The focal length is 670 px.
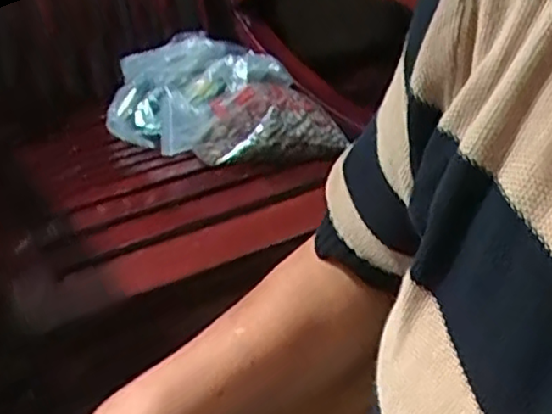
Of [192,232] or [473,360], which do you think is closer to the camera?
[473,360]

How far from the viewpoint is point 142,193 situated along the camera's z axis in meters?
0.793

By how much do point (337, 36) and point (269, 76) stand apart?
30.4 cm

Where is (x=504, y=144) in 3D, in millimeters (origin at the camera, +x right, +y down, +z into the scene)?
(81, -22, 240)

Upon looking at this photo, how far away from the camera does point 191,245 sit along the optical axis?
724 millimetres

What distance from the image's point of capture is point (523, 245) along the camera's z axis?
234 millimetres

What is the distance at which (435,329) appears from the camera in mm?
266

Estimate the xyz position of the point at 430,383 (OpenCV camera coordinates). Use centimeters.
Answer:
(6.0, 6.8, 26.1)

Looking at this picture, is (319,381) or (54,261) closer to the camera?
(319,381)

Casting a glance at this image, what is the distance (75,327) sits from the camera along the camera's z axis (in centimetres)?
64.5

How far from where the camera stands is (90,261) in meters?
0.689

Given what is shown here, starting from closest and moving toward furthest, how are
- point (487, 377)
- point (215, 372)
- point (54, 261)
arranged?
point (487, 377) < point (215, 372) < point (54, 261)

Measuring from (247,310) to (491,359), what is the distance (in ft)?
0.667

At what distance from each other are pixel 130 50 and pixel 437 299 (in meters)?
0.831

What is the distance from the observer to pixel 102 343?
654 millimetres

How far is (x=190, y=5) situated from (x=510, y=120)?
880mm

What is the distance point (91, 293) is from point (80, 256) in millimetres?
56

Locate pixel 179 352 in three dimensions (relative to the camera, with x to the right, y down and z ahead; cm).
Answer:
(-5.7, 8.5, 39.2)

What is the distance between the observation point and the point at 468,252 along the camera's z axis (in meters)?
0.252

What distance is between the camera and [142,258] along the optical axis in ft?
2.296

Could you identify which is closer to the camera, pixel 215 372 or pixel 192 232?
pixel 215 372

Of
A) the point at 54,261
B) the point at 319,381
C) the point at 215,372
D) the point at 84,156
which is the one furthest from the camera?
the point at 84,156

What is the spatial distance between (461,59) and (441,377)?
0.124 metres
